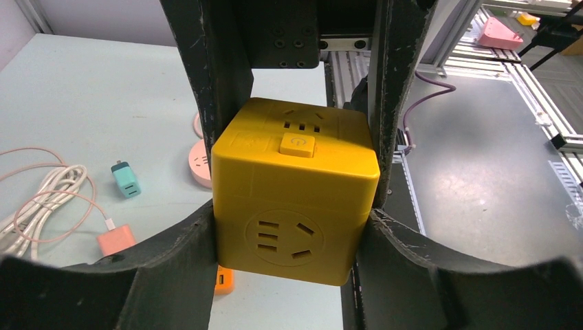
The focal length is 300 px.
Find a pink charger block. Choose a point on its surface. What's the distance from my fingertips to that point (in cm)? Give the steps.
Where the fingertips would meet: pixel (290, 203), depth: about 14.9 cm
Pink charger block: pixel (498, 37), depth: about 87.7 cm
Ahead = object depth - fingertip depth = 87.7 - 14.9 = 72.8 cm
Right of the fingertips: about 61.7 cm
Down from the fingertips: about -40.2 cm
Straight-line distance = sqrt(ahead^2 + right^2 + down^2) = sqrt(72.8^2 + 61.7^2 + (-40.2)^2) = 103.6 cm
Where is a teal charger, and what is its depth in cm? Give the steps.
Position in the image: (124, 175)
Edges: (117, 163), (134, 196)
Span in the image = sqrt((134 - 117)^2 + (196 - 163)^2) = 37 px
Real span: about 6.0 cm
Depth = focal length * real span / span in the image = 300 * 6.0 / 37 = 48.6 cm
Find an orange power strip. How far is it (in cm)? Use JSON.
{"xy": [225, 282], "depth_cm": 40.6}
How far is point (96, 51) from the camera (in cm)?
69.4
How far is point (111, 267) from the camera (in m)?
0.06
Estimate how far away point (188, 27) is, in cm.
11.0
